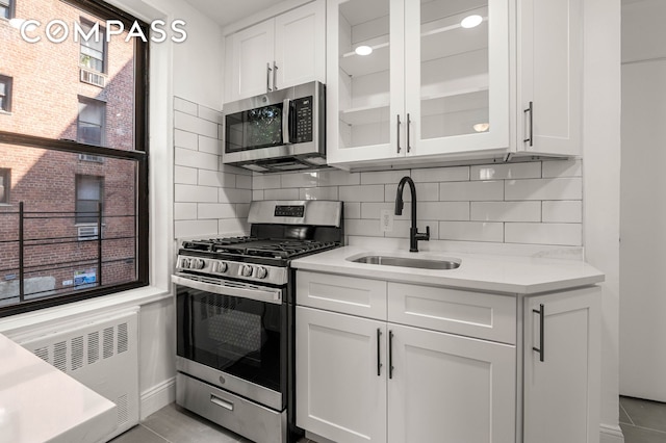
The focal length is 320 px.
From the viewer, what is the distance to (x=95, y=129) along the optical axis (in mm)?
1765

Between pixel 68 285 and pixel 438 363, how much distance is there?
185 centimetres

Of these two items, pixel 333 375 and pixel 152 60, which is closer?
pixel 333 375

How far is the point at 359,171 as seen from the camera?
82.8 inches

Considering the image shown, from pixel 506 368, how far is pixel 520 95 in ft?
3.76

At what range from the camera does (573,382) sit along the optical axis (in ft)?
3.98

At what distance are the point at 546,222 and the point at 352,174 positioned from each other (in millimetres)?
1128

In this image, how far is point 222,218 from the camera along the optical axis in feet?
7.58

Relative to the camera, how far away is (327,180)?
7.26 ft

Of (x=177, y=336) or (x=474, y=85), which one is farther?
(x=177, y=336)

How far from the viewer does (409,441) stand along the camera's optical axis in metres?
1.32

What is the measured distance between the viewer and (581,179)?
159 cm

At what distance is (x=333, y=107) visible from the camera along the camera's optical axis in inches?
71.9

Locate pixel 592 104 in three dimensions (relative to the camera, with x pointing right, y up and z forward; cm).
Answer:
(127, 57, 157)

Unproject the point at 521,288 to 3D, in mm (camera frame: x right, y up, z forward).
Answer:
(648, -230, 1099)

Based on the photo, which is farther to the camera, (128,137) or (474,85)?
(128,137)

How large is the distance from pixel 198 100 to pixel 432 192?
64.6 inches

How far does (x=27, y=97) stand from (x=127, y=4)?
2.50 feet

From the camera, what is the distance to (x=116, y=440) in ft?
5.41

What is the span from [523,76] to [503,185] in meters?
0.55

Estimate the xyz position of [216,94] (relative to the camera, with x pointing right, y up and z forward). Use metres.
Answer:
(-0.83, 0.91, 2.28)
